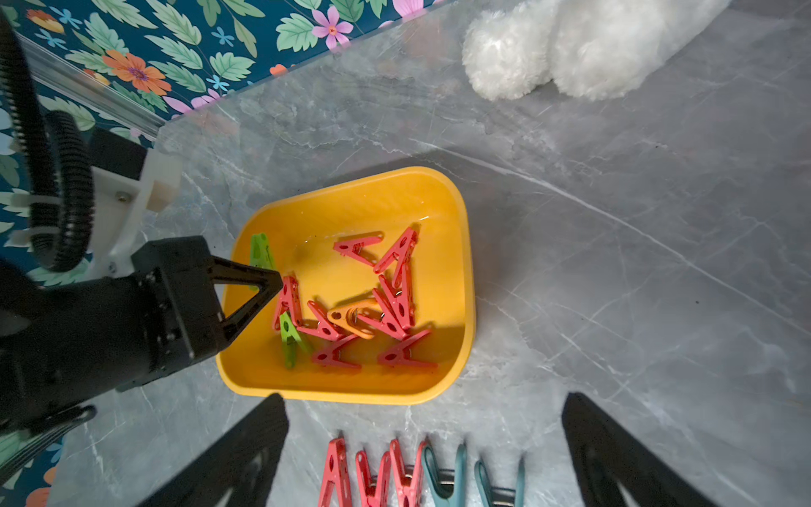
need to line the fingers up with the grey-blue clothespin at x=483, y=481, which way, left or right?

right

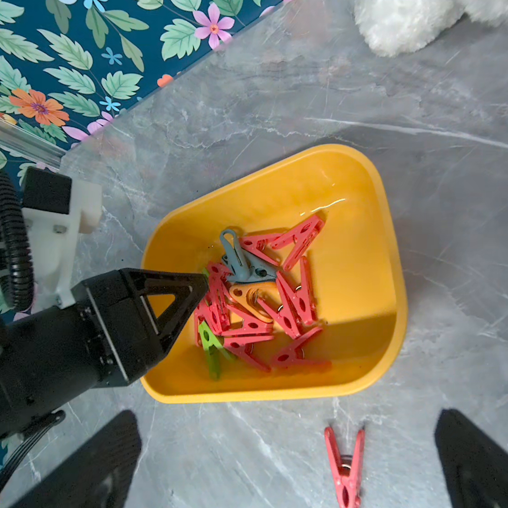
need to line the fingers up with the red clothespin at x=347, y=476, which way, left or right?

right

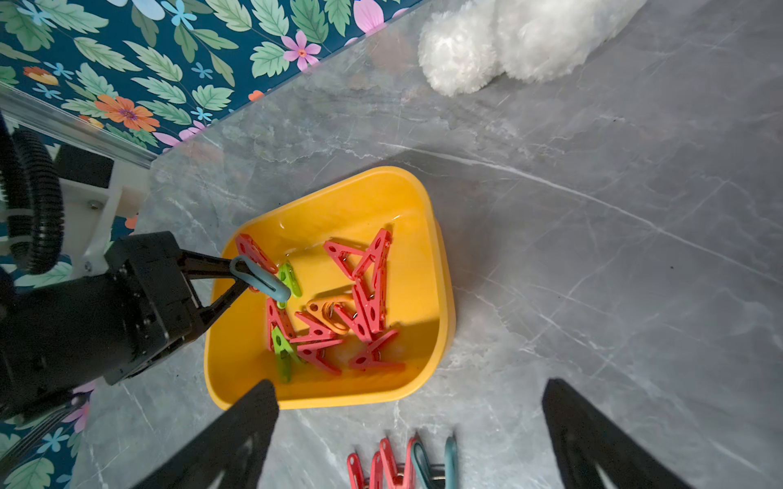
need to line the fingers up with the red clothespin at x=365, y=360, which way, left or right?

left

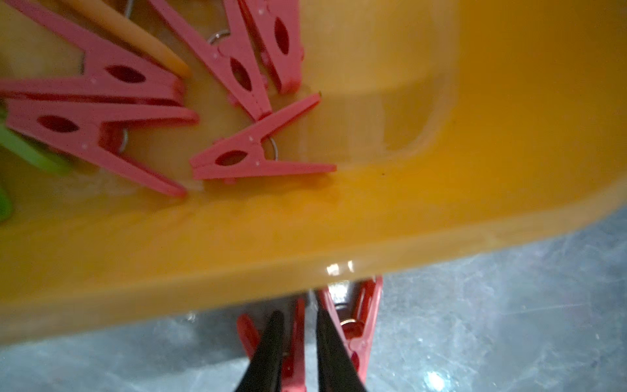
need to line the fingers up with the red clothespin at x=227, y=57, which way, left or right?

left

